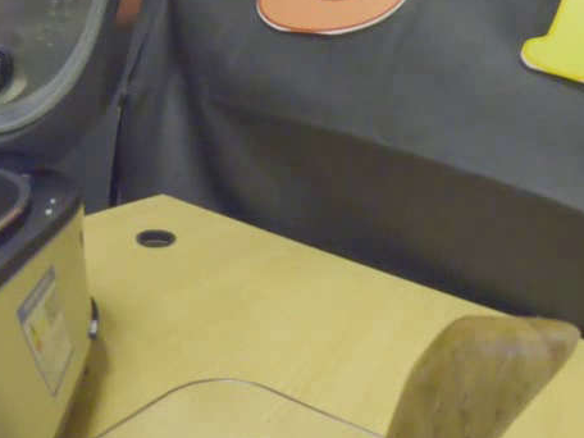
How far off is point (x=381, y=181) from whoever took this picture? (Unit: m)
Roughly 0.603 meters from the viewpoint.
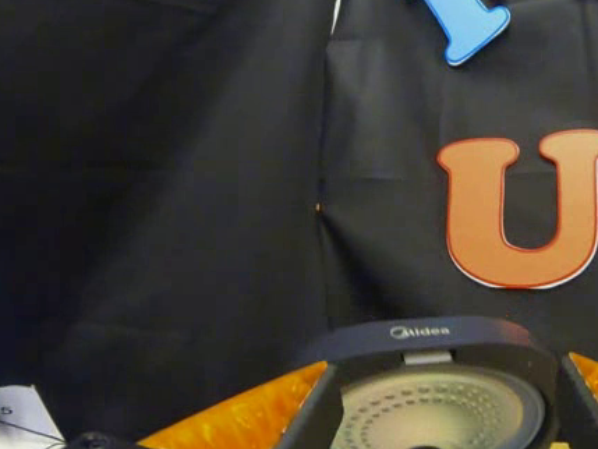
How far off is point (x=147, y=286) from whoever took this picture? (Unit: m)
Roughly 0.821 meters from the viewpoint.
